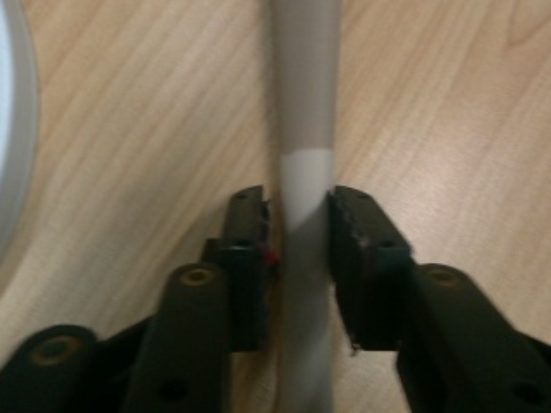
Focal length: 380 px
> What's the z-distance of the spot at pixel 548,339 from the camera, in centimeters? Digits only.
11.5
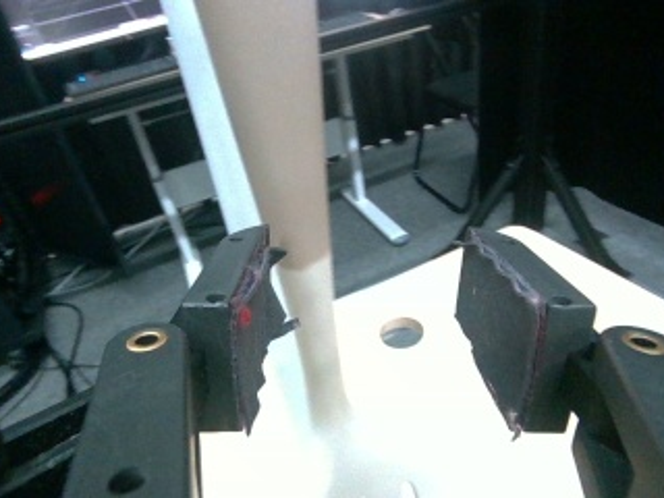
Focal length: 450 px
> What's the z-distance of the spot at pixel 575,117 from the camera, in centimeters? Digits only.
136.1
